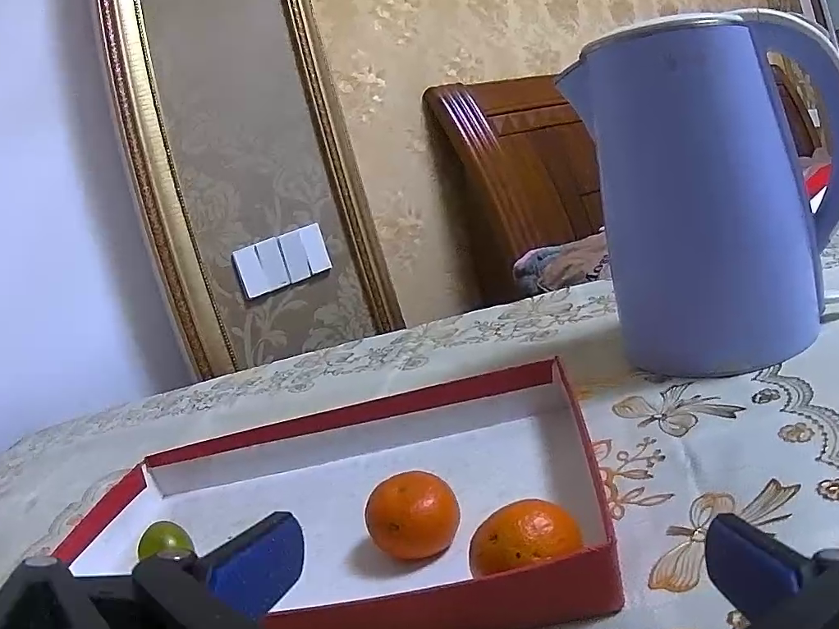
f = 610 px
Which is closer to the camera if you compare the blue kettle and the orange seen at (414, 513)? Answer in JSON.
=> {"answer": "orange"}
how wide is the orange seen at (414, 513), more than 3 centimetres? Answer in JSON.
=> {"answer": true}
